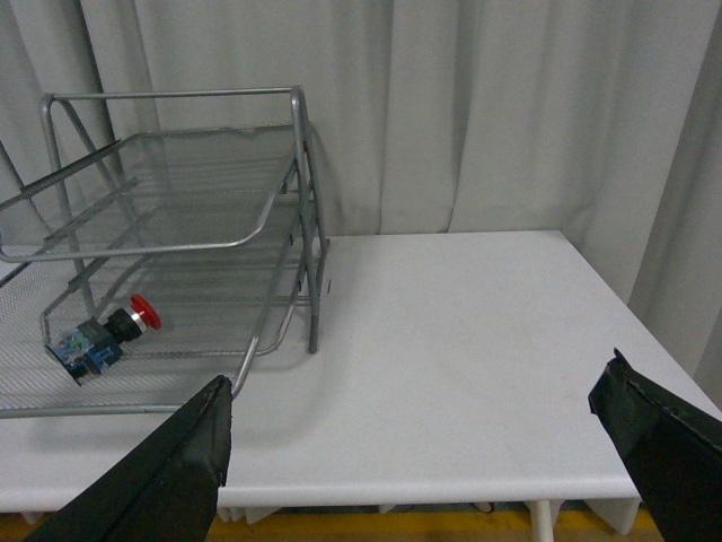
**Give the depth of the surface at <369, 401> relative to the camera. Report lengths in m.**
0.445 metres

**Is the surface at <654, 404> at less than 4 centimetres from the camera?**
no

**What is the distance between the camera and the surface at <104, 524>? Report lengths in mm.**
61 millimetres

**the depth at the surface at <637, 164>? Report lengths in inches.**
24.4 inches

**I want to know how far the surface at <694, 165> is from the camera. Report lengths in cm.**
63.6 centimetres

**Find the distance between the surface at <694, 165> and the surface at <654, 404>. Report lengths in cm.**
72.0 centimetres

